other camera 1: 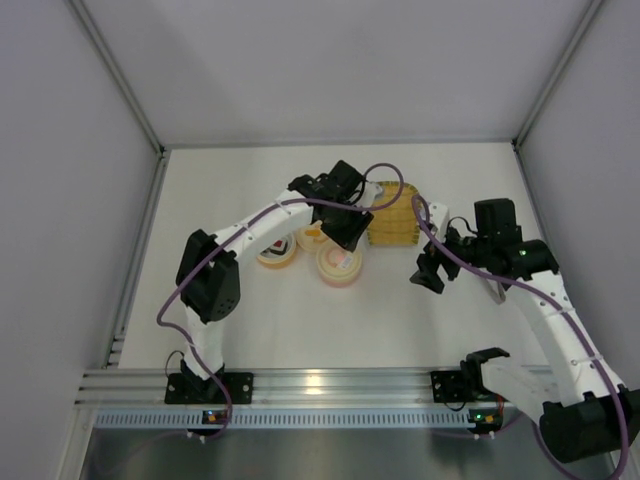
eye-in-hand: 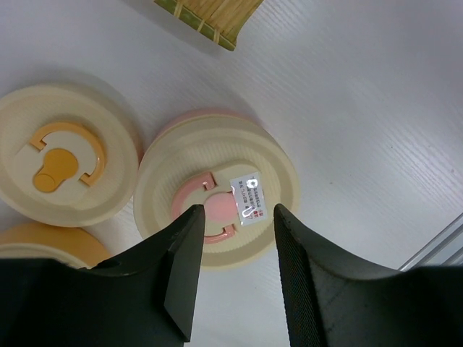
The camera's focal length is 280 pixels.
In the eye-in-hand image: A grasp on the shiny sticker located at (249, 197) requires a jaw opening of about 2.0 cm.
